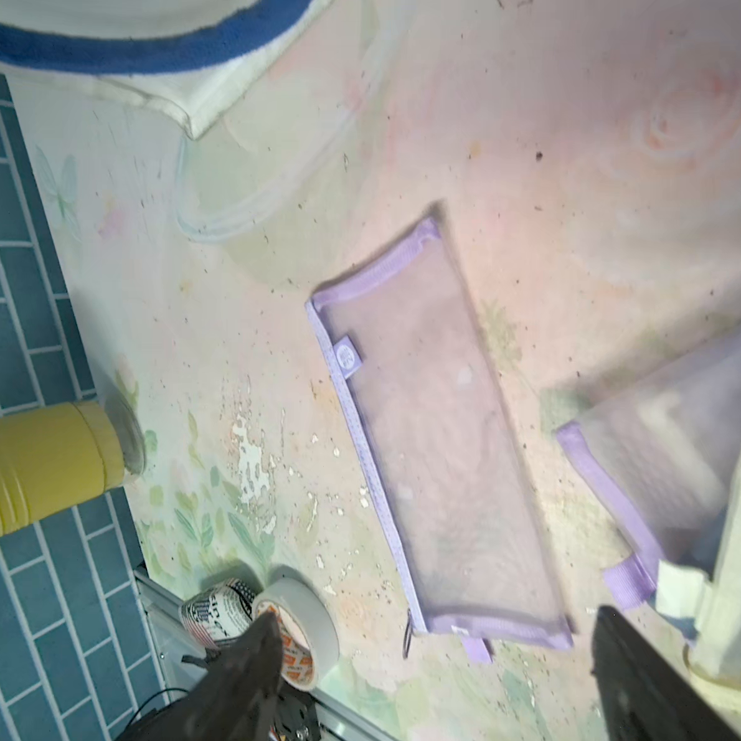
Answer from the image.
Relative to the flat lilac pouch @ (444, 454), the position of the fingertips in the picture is lower.
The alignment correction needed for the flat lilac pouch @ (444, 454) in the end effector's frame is 1.0 centimetres to the right and 6.2 centimetres down.
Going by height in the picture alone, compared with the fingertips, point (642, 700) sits lower.
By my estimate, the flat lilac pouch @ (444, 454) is 25.7 centimetres from the camera.
